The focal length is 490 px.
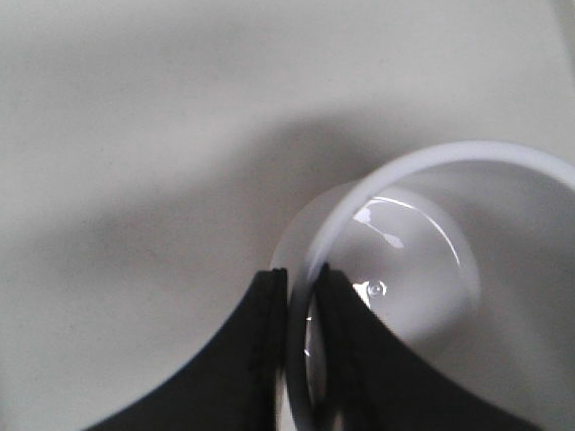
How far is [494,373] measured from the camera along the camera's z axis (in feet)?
0.551

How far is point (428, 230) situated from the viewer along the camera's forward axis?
18.6cm

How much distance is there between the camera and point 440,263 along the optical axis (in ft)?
0.614

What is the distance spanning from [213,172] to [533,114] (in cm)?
15.8

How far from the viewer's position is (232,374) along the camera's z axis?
75mm

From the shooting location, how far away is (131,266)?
19.4 centimetres

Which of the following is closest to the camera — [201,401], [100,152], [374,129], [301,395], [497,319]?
[201,401]

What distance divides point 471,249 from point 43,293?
0.158m

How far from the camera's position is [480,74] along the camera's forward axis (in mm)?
234

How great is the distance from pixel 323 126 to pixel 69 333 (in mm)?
129

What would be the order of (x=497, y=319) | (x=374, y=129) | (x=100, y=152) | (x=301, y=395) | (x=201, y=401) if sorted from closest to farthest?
(x=201, y=401), (x=301, y=395), (x=497, y=319), (x=100, y=152), (x=374, y=129)

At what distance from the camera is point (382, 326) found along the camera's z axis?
92 millimetres

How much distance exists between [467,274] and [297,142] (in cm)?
8.6

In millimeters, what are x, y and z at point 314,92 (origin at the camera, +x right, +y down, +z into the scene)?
(12, -54, 215)

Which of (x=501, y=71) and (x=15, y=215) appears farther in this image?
(x=501, y=71)

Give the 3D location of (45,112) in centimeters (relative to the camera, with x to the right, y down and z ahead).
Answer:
(-9.2, -3.9, 19.0)

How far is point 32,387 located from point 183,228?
7.6cm

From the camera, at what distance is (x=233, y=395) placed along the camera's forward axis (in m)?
0.070

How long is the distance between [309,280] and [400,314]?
0.088 metres

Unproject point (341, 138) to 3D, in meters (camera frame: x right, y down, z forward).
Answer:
(0.024, -0.034, 0.216)

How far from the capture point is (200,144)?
20.2 centimetres

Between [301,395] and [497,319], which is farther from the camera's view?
[497,319]

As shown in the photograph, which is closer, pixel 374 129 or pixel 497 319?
pixel 497 319
